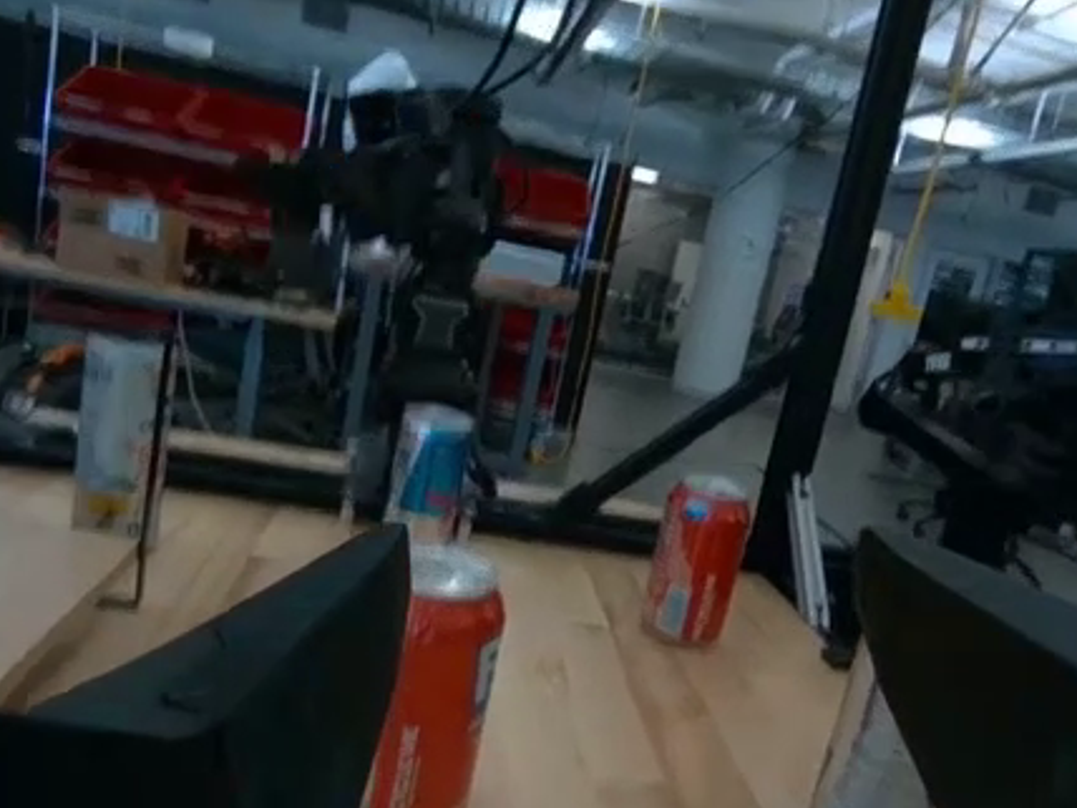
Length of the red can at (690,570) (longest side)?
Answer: Maybe 0.129 m.
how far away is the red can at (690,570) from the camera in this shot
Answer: 0.611 m, roughly.
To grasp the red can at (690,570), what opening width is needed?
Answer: Around 0.062 m, I'd say.
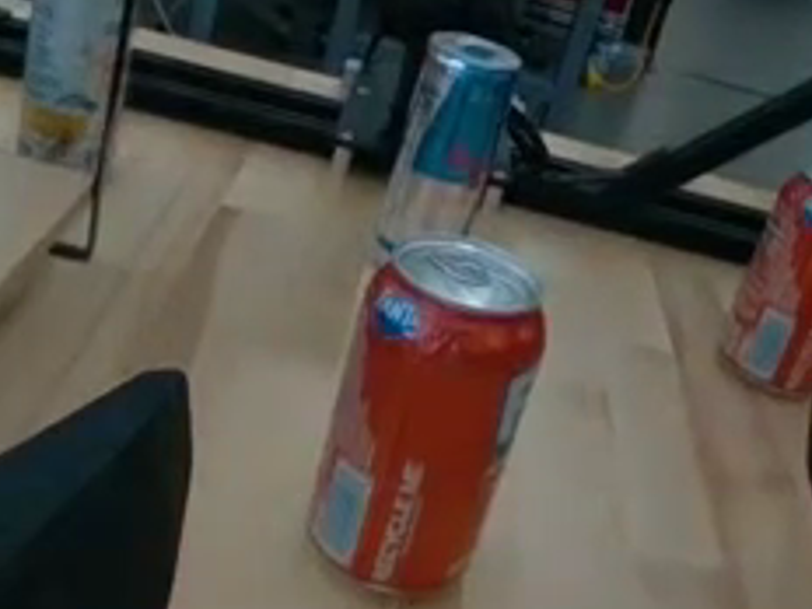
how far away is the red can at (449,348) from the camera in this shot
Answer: 0.367 m, roughly.
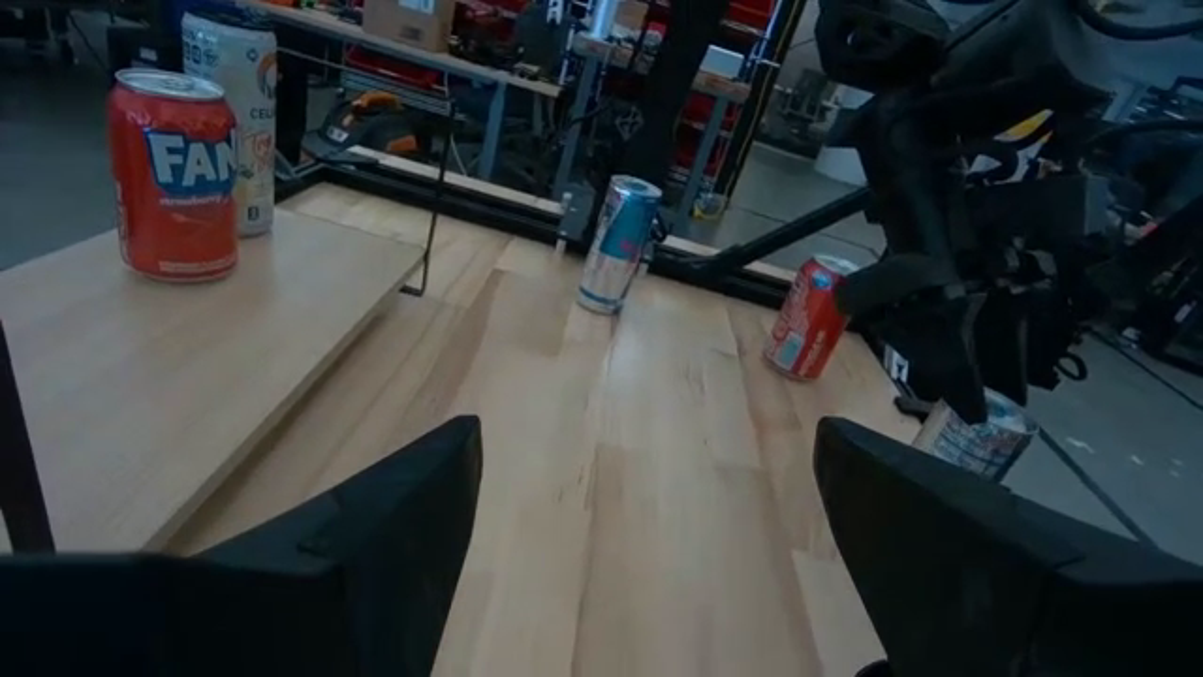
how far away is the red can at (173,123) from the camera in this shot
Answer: 0.349 m, roughly.
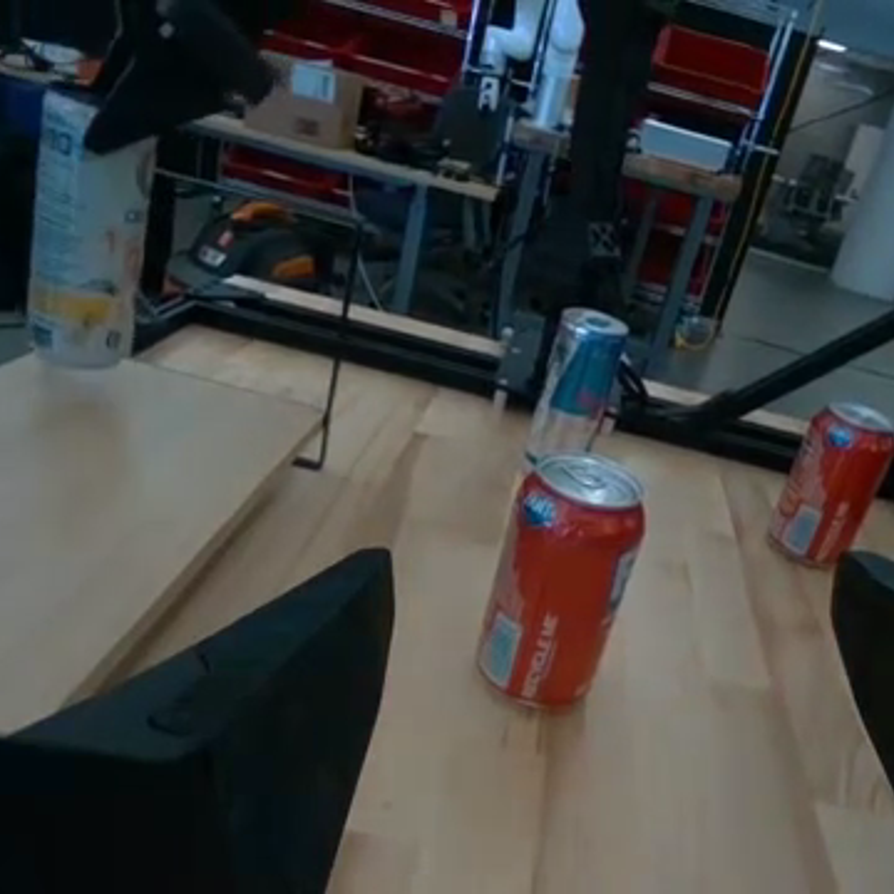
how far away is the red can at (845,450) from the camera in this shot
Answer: 0.593 m, roughly.
